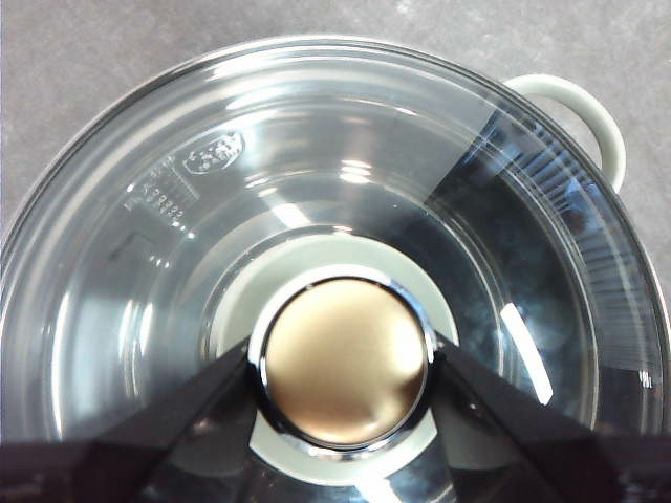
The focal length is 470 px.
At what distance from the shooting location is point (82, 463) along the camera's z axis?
0.07m

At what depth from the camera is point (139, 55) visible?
0.34 metres

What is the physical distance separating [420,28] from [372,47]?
19.7 cm

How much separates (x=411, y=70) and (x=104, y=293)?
0.14m

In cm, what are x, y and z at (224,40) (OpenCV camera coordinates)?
(-8.5, -15.2, 34.4)

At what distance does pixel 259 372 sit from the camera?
0.12 m

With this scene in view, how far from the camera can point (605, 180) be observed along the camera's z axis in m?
0.19

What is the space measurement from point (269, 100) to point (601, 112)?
0.470 feet

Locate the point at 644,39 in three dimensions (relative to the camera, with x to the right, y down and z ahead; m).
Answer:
(0.227, -0.161, 0.360)

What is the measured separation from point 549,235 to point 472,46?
21.0 centimetres

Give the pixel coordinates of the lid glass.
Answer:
[211, 210]

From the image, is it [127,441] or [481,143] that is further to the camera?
[481,143]

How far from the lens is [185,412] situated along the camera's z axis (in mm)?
101

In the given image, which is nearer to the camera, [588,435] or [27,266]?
[588,435]

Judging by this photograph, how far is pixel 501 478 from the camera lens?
109mm

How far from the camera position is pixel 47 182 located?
0.17 m

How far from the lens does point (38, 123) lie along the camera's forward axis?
331mm

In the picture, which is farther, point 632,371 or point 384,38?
point 384,38
